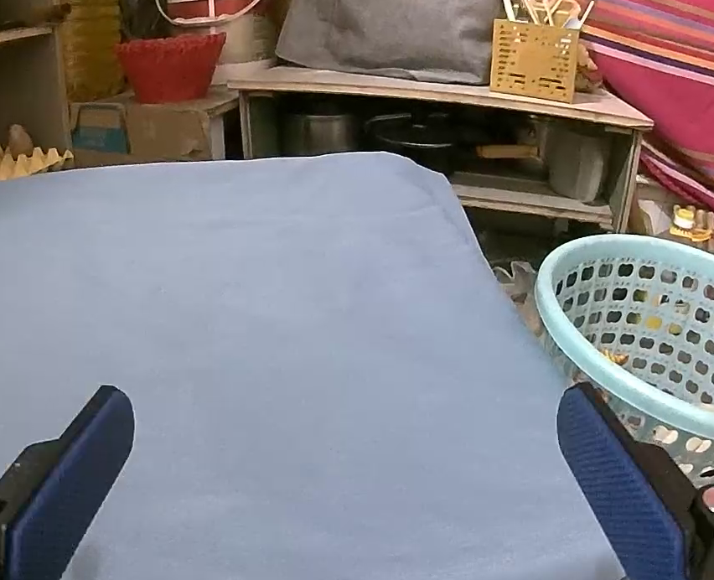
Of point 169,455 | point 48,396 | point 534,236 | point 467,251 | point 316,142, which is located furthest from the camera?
point 534,236

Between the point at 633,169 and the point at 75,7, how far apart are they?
1.165 metres

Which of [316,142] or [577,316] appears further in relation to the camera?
[316,142]

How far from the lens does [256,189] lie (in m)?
0.556

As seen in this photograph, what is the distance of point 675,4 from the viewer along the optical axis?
0.892 m

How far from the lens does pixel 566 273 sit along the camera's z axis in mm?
401

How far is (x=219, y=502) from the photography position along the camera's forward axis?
0.710 feet

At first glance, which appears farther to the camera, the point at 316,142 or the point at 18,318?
the point at 316,142

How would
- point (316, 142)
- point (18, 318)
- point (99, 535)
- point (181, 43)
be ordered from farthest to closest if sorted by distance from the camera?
point (316, 142), point (181, 43), point (18, 318), point (99, 535)

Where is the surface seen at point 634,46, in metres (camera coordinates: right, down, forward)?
(0.645, -0.541, 0.968)

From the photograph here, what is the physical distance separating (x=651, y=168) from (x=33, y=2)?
1.470 metres

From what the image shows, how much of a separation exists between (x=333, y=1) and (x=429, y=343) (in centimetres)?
86.9

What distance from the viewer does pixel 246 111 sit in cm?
92.5

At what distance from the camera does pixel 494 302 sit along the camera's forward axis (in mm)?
364

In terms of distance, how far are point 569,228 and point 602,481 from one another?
114.2 cm

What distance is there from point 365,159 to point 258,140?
41.9cm

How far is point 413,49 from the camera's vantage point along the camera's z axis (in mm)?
887

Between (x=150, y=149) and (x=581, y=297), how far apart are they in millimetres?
775

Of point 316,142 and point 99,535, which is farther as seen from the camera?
point 316,142

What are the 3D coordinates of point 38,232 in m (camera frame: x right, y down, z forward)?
(-0.325, -0.053, 0.457)

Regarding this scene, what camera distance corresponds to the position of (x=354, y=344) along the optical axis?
1.059ft

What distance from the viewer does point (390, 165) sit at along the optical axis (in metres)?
0.629

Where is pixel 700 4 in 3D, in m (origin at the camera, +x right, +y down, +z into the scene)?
(0.814, -0.640, 0.874)
